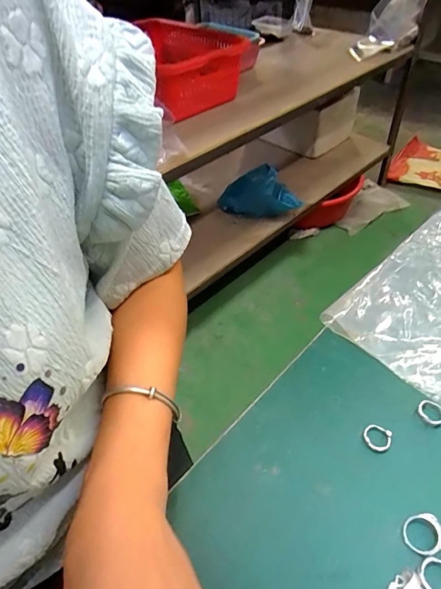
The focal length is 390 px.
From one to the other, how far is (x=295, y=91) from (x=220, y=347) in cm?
79.1

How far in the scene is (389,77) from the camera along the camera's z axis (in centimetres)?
177.7

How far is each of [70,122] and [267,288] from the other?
46.85 inches

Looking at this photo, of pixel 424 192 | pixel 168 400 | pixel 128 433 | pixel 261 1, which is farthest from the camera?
pixel 261 1

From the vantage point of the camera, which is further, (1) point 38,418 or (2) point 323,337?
(2) point 323,337

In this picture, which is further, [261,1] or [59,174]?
[261,1]

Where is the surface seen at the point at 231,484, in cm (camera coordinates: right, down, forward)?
(0.8, 13.6, 28.4)

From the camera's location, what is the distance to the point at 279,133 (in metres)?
1.65

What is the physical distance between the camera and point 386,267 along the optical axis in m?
0.42

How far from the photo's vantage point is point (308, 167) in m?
1.57

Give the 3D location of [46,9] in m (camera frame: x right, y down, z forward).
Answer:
(-0.081, -0.133, 0.184)

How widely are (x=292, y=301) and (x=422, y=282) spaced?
3.080ft

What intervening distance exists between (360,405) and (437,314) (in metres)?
0.13

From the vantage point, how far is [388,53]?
1.17m

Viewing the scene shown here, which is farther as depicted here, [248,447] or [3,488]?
[248,447]

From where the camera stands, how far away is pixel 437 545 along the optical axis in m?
0.25

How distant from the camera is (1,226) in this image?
181mm

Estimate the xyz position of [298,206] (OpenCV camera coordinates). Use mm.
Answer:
(246, -279, 1249)

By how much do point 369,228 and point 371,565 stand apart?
56.41 inches

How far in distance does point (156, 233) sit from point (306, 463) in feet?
0.70

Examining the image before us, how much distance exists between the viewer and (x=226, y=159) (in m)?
1.69

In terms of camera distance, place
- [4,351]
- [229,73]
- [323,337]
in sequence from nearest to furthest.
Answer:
[4,351]
[323,337]
[229,73]

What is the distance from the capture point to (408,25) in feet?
3.37
